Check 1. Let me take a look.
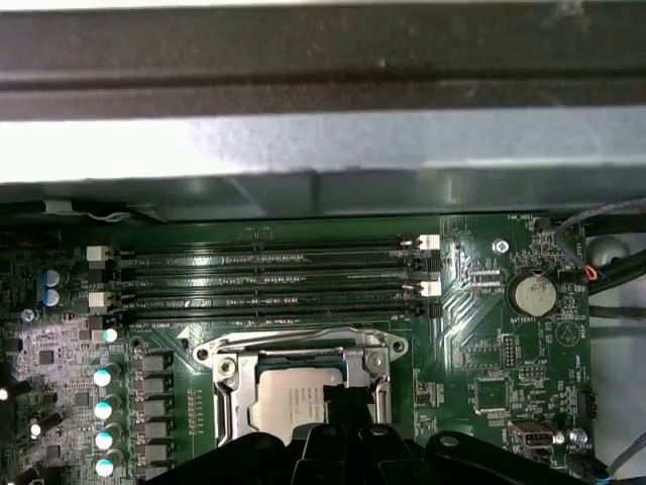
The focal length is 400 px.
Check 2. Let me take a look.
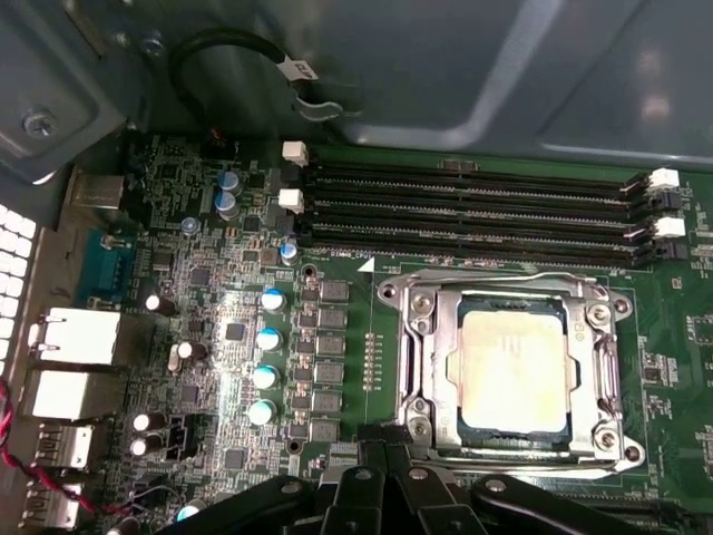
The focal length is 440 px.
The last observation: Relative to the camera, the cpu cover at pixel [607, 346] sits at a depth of 0.167m.
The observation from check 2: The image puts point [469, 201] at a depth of 0.183m.
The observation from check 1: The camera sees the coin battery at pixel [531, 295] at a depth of 0.189m.
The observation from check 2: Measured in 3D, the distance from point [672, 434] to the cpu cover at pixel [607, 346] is 0.042m.
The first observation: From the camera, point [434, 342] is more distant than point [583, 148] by 0.148m.
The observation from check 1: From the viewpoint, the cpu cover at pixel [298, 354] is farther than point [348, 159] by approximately 0.144m.
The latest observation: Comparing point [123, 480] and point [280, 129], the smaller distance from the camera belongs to point [123, 480].
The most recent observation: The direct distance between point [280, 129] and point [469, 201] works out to 0.084m.
